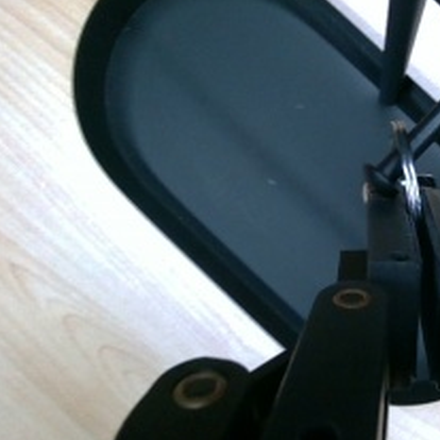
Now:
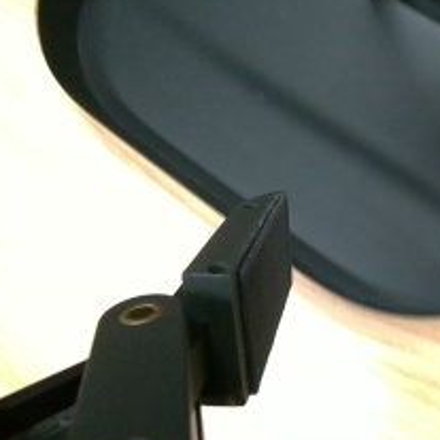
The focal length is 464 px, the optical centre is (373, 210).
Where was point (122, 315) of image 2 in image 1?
on the gripper
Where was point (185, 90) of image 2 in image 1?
[205, 162]
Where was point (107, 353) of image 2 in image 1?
on the gripper
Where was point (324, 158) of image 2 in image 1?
[322, 246]
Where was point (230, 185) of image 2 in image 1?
[239, 256]
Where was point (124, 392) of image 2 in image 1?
on the gripper
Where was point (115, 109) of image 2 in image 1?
[139, 167]
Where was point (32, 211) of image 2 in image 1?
[60, 247]
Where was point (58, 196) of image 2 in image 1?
[84, 238]
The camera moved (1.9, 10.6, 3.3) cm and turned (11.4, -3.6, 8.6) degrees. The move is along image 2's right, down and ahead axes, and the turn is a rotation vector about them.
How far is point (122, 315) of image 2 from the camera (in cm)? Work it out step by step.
In image 1: it moves with the camera, so can't triangulate
Estimated depth ≈ 6.7 cm
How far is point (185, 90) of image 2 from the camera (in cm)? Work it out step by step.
In image 1: (205, 162)
Lens distortion: small
With the camera's turn undone = (205, 162) rotated by (-11.4, 3.6, -8.6) degrees = (238, 277)
Shift in y = 277 − 90 = 187 px
Pixels from centre = 277 − 210 = 67 px
Depth = (focal length × move down − pixels from centre × move ahead) / shift = (464 × 10.6 − 67 × 3.3) / 187 = (4918.4 − 221.1) / 187 = 4697.3 / 187 = 25.1 cm
